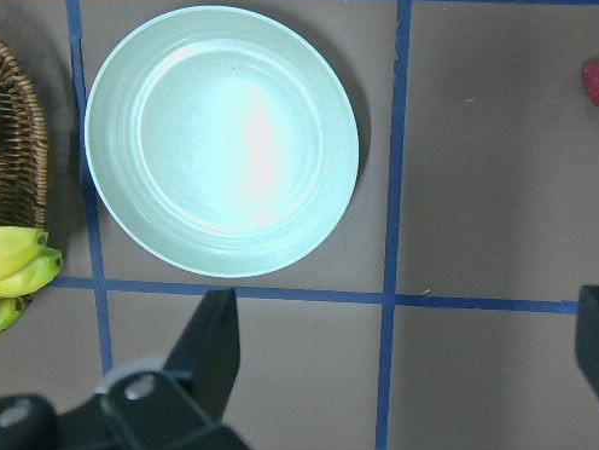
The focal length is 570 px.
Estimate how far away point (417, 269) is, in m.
0.444
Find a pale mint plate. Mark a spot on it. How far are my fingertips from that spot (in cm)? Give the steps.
Where the fingertips would meet: pixel (407, 300), depth ~ 15.9 cm
Pale mint plate: pixel (224, 140), depth ~ 41.7 cm
Forward = object depth - fingertip depth = 41.7 - 15.9 = 25.8 cm
Right of the fingertips ~ -11.6 cm
Down from the fingertips ~ -5.5 cm
Total distance = sqrt(forward**2 + right**2 + down**2) = sqrt(25.8**2 + (-11.6)**2 + (-5.5)**2) = 28.8 cm
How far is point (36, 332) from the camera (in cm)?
47.7
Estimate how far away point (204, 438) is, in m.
0.079
